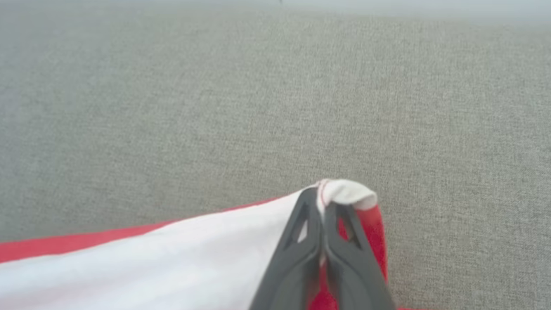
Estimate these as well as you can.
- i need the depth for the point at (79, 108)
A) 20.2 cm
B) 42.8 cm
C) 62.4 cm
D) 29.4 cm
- D
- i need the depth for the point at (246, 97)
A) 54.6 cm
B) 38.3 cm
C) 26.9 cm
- C
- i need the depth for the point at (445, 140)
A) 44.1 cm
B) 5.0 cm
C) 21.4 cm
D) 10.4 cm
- C
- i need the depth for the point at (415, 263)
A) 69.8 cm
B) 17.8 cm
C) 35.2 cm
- B
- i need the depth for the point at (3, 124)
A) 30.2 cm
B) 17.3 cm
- A
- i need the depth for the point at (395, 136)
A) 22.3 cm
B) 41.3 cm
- A
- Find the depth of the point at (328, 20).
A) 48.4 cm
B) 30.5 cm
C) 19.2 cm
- B
